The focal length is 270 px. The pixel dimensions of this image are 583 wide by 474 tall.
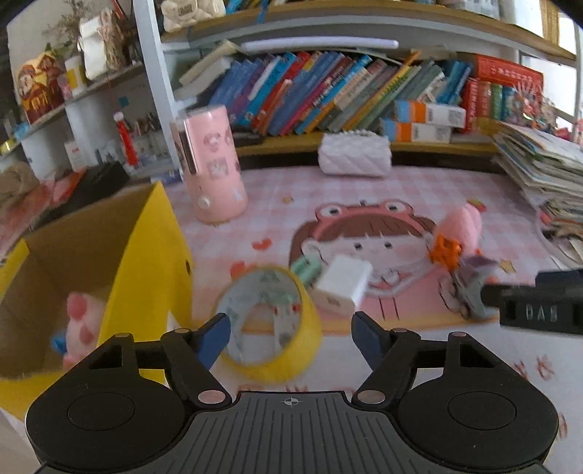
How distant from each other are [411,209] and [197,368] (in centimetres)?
37.0

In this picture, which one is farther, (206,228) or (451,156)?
(451,156)

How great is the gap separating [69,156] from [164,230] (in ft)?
2.757

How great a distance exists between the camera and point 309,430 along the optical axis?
4.9 cm

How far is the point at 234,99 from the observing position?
20.86 inches

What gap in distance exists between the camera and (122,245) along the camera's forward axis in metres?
0.282

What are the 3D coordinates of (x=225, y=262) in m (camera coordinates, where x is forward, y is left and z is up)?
(0.326, 0.083, -0.013)

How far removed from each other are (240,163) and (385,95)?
34.4 centimetres

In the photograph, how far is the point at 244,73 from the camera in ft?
1.613

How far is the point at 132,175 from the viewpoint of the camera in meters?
0.654

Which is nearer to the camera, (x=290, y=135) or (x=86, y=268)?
(x=86, y=268)

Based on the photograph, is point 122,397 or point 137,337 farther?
point 137,337

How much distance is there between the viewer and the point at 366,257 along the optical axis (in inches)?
11.91

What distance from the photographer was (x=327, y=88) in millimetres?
489

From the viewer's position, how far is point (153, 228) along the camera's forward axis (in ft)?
0.718

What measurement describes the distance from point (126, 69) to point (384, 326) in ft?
2.448

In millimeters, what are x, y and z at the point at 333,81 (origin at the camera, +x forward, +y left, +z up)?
(477, -82, 348)

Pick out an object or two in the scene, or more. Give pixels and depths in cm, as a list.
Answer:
- pink plush (77, 320): 17.1 cm
- yellow tape roll (269, 325): 24.8 cm
- open yellow cardboard box (153, 262): 20.4 cm
- white charger plug (343, 284): 24.2 cm
